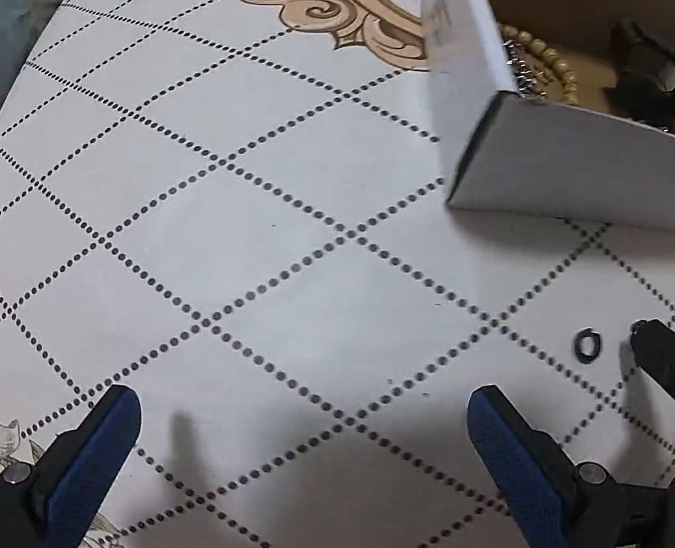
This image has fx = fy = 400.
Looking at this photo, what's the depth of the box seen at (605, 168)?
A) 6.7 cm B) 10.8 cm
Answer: B
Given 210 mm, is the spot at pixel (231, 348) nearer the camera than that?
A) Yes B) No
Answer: A
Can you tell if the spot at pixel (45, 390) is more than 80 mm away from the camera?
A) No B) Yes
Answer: B
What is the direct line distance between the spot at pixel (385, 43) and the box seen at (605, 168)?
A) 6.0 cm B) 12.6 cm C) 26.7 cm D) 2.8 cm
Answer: B
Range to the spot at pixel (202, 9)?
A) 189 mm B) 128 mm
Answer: A
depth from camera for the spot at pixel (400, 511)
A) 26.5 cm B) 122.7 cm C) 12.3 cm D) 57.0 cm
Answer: C
